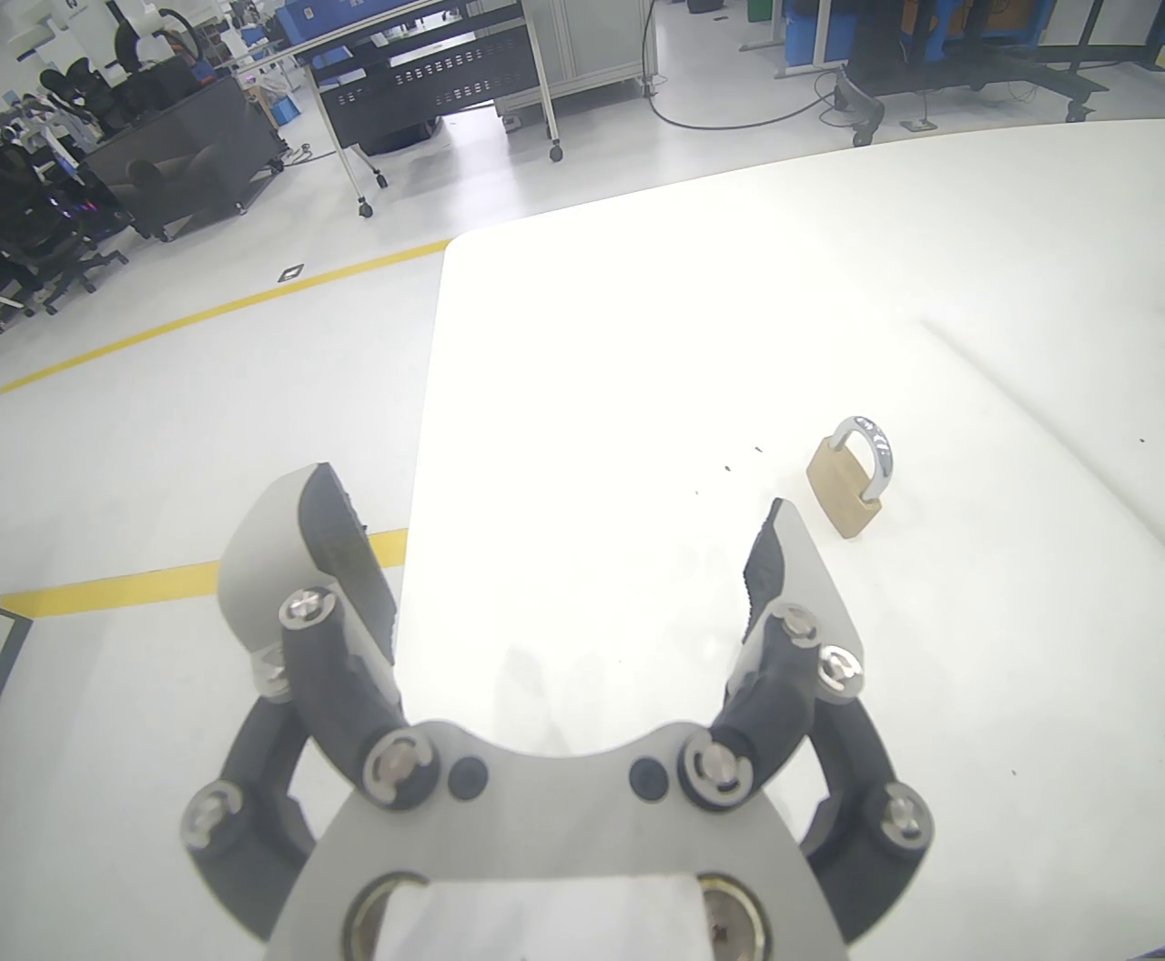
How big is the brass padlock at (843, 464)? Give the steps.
Actual span: about 4.2 cm
Edges: (820, 441), (881, 502)
Span in pixels = sqrt((881 - 820)^2 + (502 - 441)^2) = 86 px
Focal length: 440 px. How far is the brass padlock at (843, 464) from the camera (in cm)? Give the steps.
Depth = focal length * actual span / span in pixels = 440 * 4.2 / 86 = 21.5 cm
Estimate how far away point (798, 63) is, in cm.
247.9
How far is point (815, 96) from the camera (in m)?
2.208
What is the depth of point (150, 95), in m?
2.612
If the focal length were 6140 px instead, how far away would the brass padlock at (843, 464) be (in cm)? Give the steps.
Depth = focal length * actual span / span in pixels = 6140 * 4.2 / 86 = 299.9 cm
